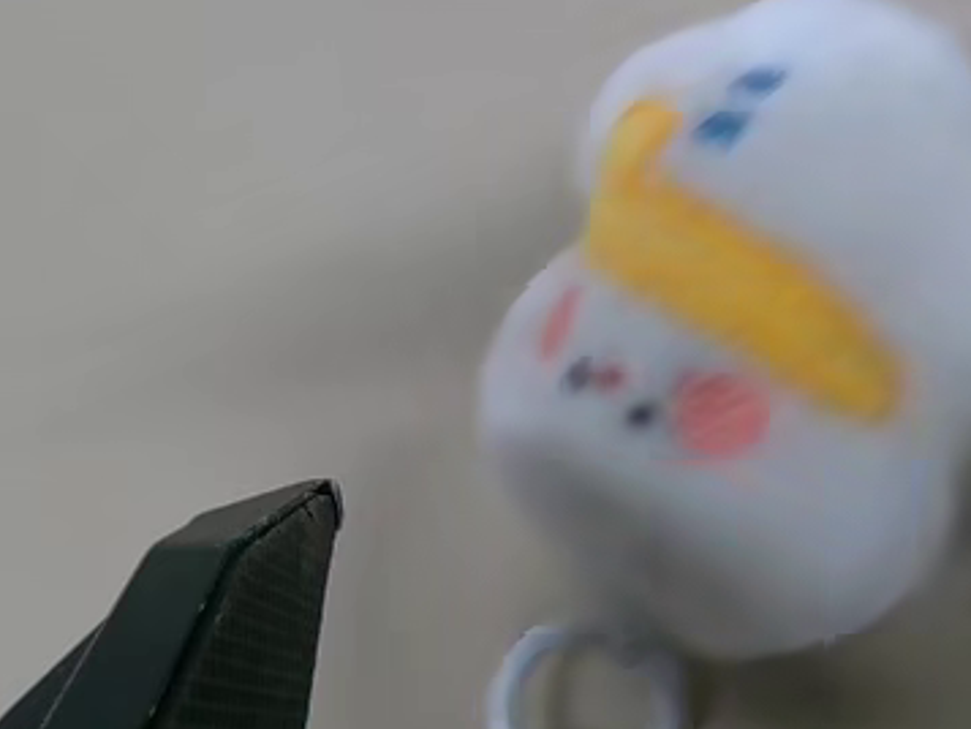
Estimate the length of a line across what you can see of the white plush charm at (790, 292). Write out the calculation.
Actual size ~ 7.2 cm
Edges: (599, 586), (954, 42)
Apparent size = sqrt((954 - 599)**2 + (586 - 42)**2) = 650 px
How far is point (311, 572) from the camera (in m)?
0.100
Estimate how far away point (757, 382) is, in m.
0.101
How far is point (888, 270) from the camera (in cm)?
10.3
